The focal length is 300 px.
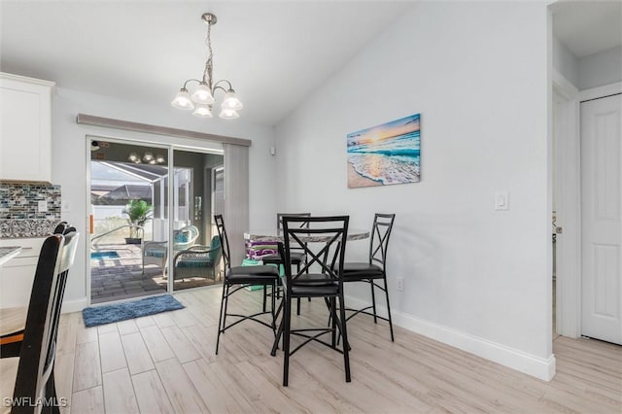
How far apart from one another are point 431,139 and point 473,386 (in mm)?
1871

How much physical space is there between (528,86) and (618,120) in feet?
3.53

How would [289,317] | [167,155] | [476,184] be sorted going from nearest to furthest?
[289,317], [476,184], [167,155]

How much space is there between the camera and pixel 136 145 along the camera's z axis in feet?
12.7

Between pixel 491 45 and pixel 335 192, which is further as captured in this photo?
pixel 335 192

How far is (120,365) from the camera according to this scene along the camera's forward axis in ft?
7.10

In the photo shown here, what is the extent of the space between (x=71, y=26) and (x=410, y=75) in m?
2.98

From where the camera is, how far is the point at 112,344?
2506 millimetres

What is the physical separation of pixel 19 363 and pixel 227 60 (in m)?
3.12

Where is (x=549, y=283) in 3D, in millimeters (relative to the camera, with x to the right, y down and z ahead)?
(1565, 500, 1992)

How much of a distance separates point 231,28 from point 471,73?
2.11m

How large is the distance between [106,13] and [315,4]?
1.73 m

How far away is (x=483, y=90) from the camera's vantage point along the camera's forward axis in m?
2.31

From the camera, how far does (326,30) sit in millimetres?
3025

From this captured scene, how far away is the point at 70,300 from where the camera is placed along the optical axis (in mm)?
3330

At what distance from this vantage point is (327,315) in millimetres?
3168

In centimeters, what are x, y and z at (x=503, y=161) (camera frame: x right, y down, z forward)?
(139, -33, 219)

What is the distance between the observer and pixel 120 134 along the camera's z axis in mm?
3664

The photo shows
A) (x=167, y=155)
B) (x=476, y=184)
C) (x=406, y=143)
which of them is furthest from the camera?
(x=167, y=155)

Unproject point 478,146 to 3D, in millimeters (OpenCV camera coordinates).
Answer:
(1293, -468, 2342)

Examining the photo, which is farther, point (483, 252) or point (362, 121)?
point (362, 121)

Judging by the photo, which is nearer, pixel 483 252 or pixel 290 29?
pixel 483 252

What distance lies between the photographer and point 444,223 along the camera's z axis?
255 cm
